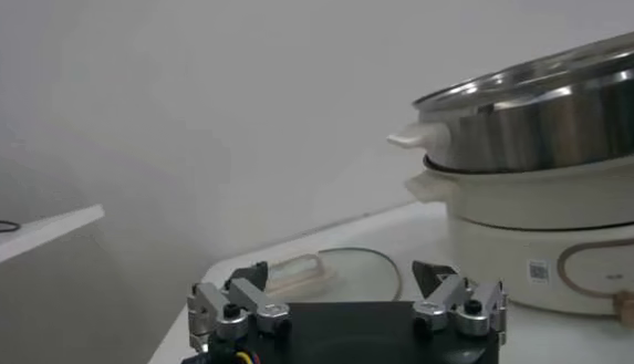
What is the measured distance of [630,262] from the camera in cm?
28.4

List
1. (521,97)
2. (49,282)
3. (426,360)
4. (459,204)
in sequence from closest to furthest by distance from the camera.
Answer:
(426,360) < (521,97) < (459,204) < (49,282)

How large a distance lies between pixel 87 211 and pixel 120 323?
0.432 metres

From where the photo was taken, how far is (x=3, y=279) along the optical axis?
0.779 meters

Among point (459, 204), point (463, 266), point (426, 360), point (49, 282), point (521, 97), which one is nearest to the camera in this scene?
point (426, 360)

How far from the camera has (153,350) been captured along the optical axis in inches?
32.75

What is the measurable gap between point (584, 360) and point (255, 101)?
0.623m

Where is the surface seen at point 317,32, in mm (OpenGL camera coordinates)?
(0, 284, -691)

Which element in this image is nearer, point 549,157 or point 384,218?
point 549,157

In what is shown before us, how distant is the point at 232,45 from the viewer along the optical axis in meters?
0.690

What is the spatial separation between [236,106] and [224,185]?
0.161 meters

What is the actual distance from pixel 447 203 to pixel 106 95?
0.658 m

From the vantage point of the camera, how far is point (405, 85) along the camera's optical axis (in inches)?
28.26

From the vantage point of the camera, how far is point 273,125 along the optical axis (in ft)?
2.384

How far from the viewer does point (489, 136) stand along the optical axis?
1.038ft

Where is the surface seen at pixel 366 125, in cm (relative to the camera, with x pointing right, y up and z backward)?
(10.1, 11.4, -73.3)

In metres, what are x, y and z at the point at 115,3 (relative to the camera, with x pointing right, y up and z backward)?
(-0.369, 0.326, -0.665)

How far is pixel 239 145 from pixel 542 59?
0.534m

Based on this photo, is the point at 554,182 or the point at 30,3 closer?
the point at 554,182

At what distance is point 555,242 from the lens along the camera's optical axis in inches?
12.14

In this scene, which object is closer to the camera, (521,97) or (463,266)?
(521,97)

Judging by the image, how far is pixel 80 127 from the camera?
0.714m

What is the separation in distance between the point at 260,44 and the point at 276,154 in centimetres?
21.1
